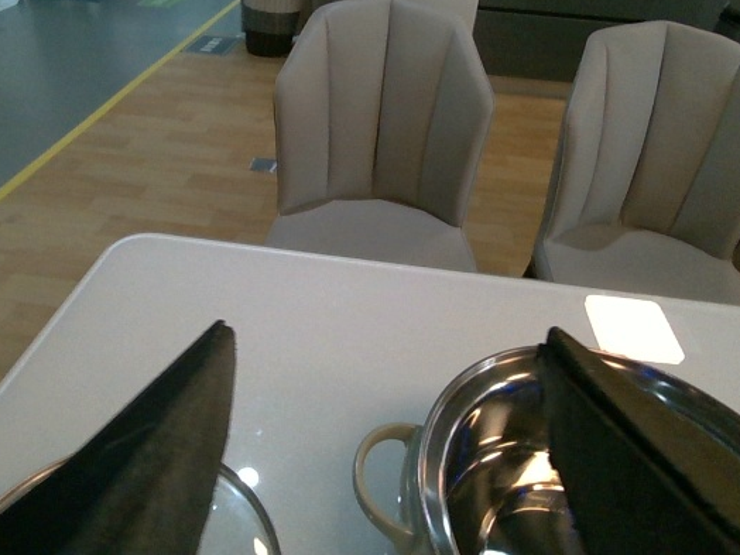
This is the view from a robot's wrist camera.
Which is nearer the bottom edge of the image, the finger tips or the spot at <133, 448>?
The spot at <133, 448>.
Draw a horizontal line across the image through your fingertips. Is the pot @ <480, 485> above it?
No.
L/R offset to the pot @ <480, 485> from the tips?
9.5 cm right.
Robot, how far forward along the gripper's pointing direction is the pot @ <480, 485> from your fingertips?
Approximately 16.7 cm.
